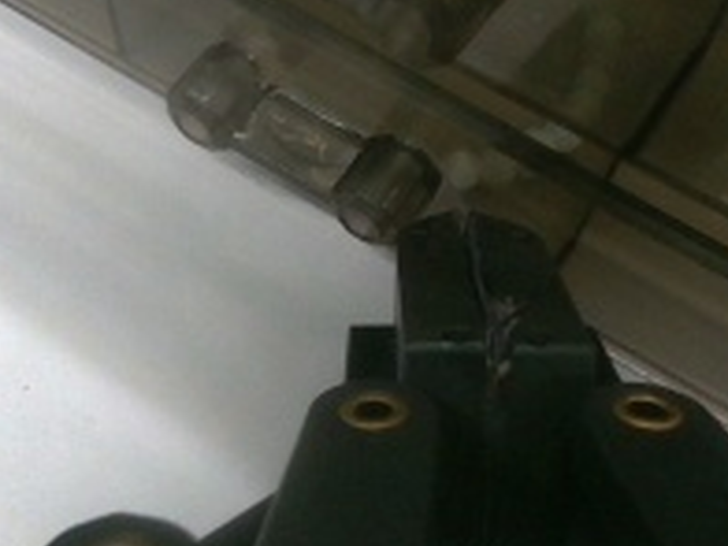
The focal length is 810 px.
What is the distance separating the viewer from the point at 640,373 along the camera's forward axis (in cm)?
10.3

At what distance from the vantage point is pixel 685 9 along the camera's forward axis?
6.6 cm

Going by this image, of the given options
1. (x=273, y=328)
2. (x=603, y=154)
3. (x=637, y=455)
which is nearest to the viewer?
(x=637, y=455)

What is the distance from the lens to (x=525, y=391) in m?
0.074

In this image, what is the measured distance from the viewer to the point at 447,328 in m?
0.076

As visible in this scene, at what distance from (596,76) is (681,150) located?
0.039 ft

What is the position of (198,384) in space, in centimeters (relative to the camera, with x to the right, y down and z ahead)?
(-2.2, 1.5, 10.7)

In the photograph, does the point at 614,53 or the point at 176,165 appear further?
the point at 176,165

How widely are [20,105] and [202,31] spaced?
34 mm

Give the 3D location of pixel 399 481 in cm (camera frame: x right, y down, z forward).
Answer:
(0.3, 1.6, 6.1)

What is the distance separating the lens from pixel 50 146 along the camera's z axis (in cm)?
12.0

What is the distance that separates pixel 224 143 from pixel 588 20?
0.205 feet

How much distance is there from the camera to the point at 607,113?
8.1 cm

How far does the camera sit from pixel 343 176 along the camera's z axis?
0.356ft

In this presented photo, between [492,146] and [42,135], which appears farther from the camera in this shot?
[42,135]

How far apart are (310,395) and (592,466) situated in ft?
0.156

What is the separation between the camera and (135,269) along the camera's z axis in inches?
4.43

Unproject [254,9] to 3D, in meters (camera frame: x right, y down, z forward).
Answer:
(-0.013, -0.032, 0.098)

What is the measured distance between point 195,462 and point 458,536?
41 mm

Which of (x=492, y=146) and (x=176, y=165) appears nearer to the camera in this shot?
(x=492, y=146)

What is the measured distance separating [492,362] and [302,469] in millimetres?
21

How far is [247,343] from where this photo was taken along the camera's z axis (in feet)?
0.359

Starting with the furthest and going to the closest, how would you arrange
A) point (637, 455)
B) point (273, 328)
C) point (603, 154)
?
point (273, 328), point (603, 154), point (637, 455)
